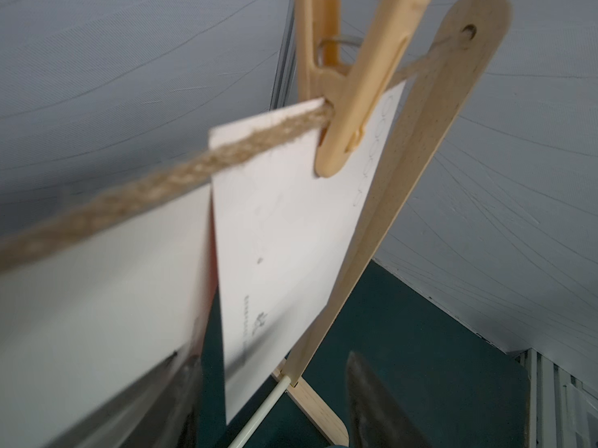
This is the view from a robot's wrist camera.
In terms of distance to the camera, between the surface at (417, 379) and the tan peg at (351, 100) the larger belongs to the surface at (417, 379).
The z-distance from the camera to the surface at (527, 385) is 54.5 centimeters.
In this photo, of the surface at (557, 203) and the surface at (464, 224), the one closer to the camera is the surface at (557, 203).
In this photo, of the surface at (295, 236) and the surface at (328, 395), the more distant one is the surface at (328, 395).
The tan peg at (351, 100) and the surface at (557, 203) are 57.7 centimeters apart.
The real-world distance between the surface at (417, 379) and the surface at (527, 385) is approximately 22.2 centimeters.
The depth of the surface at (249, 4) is 47.1 centimeters.
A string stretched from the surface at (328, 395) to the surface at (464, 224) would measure 40.4 centimeters.
